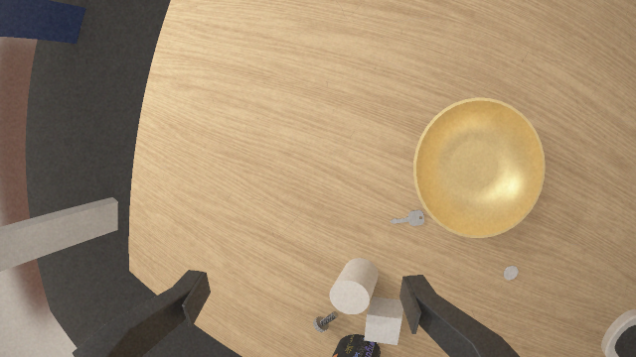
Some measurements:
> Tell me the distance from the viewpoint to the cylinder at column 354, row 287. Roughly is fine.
The cylinder at column 354, row 287 lies at roughly 0.30 m from the camera.
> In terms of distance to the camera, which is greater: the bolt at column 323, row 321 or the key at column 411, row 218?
Between the bolt at column 323, row 321 and the key at column 411, row 218, the one lying at greater depth is the bolt.
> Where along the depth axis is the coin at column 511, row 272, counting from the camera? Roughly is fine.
Judging by eye, the coin at column 511, row 272 is 0.29 m from the camera.
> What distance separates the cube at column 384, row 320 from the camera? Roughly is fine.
The camera depth at the cube at column 384, row 320 is 0.32 m.
